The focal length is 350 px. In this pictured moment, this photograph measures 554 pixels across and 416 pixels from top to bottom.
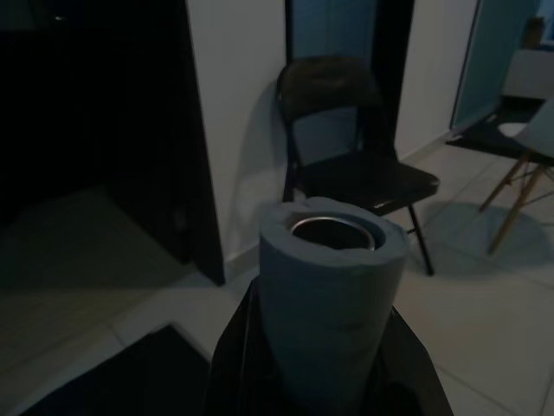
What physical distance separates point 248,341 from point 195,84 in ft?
2.986

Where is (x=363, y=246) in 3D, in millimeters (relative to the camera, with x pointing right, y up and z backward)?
(18, -9, -72)

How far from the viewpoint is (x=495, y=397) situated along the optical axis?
0.841 metres

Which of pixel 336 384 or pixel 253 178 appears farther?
pixel 253 178

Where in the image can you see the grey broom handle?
[334,290]

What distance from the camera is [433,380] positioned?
0.067 metres

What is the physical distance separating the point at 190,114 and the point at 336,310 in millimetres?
933

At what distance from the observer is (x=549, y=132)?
3.533 feet

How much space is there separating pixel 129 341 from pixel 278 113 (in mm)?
829

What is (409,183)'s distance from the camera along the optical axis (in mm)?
1009

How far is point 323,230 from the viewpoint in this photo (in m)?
0.077

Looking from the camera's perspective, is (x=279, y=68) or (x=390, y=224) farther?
(x=279, y=68)

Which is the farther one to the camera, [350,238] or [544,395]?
[544,395]

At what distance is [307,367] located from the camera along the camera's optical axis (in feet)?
0.204

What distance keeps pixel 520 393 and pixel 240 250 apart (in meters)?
0.869

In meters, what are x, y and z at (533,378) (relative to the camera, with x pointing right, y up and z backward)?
(0.655, -0.441, -0.878)

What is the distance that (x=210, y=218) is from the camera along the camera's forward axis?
108.8cm

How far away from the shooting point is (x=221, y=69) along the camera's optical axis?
936 mm
